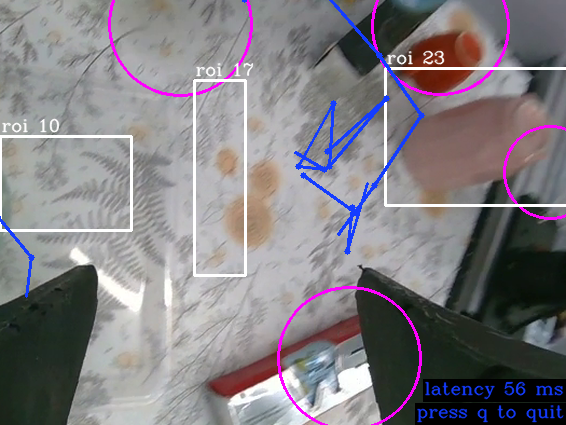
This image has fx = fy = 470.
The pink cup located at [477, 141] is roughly 0.077 metres across.
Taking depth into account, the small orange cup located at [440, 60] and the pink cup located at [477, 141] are 0.104 metres apart.
